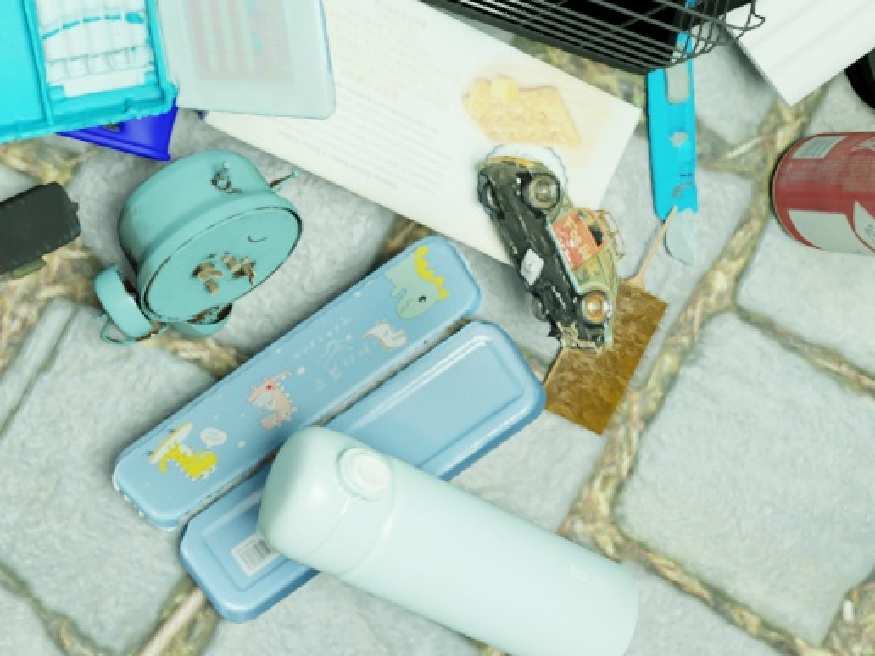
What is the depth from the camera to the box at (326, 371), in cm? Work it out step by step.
Edge pixels: (179, 561), (502, 330)
Real size across the line of sight ≈ 20.6 cm
Size in the image = √((502 − 179)² + (561 − 330)²) = 397 px
Focal length ≈ 1560 px
Depth = focal length × real size / size in the image = 1560 × 20.6 / 397 = 80.9 cm
